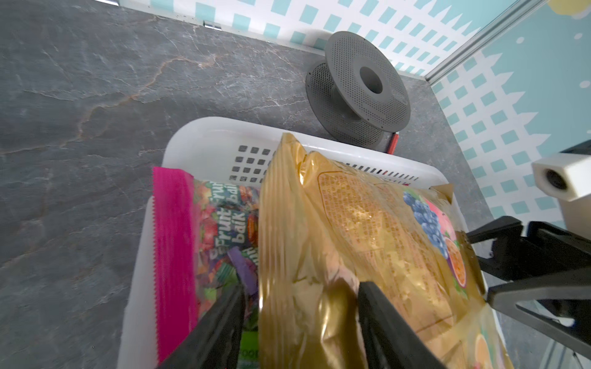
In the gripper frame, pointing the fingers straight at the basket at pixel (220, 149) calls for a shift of 2.5in to the left and 1.2in up.
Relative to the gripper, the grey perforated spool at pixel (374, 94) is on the right.
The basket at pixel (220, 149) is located 4.9in from the end effector's fingertips.
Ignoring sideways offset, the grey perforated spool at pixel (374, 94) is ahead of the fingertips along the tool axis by 12.6in.
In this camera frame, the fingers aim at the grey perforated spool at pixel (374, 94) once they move up.
